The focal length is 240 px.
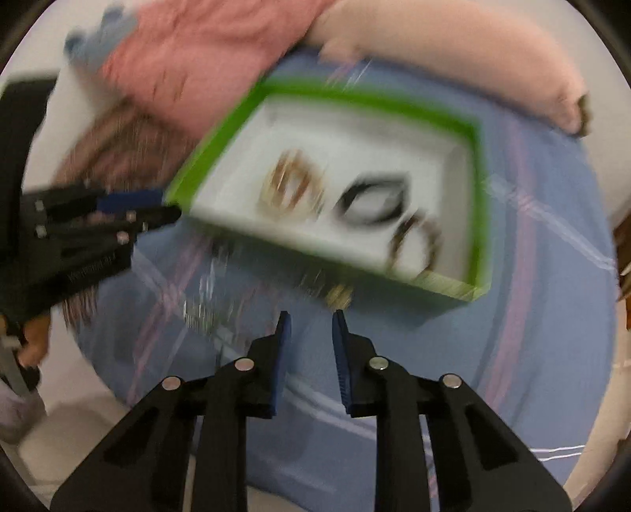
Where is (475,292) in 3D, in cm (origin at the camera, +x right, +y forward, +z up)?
(11.7, 14.5, -2.6)

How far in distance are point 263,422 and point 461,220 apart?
27.4 cm

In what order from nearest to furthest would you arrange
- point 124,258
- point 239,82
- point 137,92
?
point 124,258 < point 137,92 < point 239,82

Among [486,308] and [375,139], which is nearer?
[486,308]

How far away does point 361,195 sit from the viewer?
25.5 cm

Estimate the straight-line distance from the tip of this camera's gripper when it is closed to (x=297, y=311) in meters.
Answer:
0.093

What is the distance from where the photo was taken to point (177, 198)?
204 mm

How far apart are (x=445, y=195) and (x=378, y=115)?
0.402 feet

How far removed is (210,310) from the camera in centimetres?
22.8

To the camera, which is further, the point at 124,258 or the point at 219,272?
the point at 219,272

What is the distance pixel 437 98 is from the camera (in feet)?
1.028

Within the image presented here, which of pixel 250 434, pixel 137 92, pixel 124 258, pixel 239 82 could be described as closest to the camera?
pixel 124 258

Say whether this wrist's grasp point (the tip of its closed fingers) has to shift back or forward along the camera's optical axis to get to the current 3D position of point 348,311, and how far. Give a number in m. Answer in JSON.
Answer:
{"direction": "forward", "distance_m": 0.086}

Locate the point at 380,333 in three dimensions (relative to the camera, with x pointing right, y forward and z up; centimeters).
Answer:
(6.2, 20.5, -7.0)

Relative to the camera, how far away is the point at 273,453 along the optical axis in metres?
0.171

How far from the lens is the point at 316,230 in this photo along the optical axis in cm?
24.6

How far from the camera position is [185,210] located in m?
0.189

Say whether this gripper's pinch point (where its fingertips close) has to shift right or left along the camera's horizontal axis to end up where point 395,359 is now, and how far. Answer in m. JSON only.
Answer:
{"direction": "right", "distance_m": 0.074}

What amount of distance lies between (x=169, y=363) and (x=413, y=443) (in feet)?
0.830

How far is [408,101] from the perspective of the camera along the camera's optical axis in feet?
0.688

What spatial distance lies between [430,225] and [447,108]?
0.806ft

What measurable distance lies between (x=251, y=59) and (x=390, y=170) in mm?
325

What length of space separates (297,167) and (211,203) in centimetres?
10.9

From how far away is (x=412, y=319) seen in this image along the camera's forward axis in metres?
0.207

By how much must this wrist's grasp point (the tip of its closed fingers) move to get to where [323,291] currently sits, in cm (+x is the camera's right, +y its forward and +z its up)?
(1.0, 9.4, 0.5)

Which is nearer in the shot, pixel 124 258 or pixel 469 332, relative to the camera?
pixel 124 258

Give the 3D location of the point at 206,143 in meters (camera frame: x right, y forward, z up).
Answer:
(-0.109, 0.216, 0.118)
